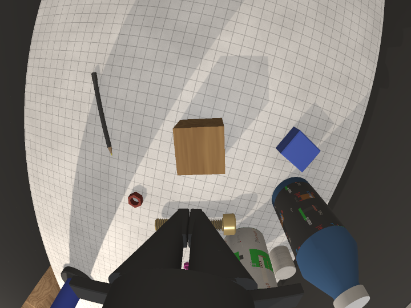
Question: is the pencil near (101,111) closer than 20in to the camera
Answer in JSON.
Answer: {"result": true}

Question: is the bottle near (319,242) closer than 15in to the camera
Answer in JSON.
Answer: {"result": true}

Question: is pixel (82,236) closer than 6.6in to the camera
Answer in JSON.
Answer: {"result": false}

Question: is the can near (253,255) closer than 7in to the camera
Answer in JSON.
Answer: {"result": false}

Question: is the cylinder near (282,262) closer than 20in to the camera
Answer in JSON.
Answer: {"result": true}

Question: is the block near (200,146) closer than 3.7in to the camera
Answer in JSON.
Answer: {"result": false}

